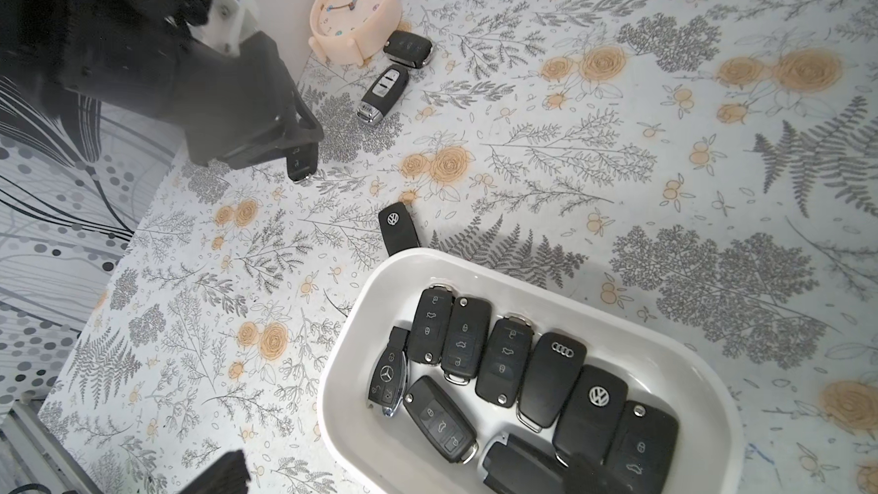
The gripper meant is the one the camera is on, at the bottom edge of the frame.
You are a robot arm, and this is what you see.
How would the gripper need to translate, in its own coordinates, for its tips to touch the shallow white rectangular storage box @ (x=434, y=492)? The fingertips need to go 2.2 cm to the right, 16.1 cm down and 9.9 cm forward.
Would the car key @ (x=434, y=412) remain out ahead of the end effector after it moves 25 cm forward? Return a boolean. false
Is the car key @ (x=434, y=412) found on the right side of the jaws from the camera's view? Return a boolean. true
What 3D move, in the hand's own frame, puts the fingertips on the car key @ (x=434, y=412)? Using the gripper's own axes, the move from the fingertips to the car key @ (x=434, y=412) is 2.3 cm to the right, 12.1 cm down and 13.5 cm forward.
